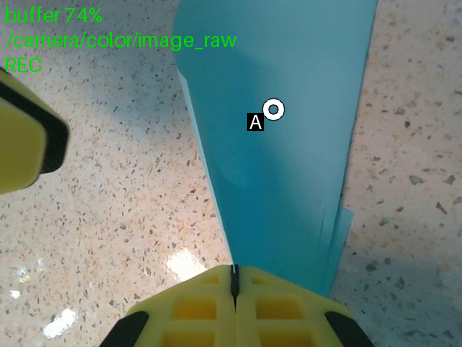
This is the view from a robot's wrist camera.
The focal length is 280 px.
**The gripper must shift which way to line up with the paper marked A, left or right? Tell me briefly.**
Right, no doubt.

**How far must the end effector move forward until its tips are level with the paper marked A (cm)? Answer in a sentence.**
The paper marked A is 6.0 centimetres ahead.

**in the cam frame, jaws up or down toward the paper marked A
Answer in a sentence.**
Shift up, then it points at the paper marked A.

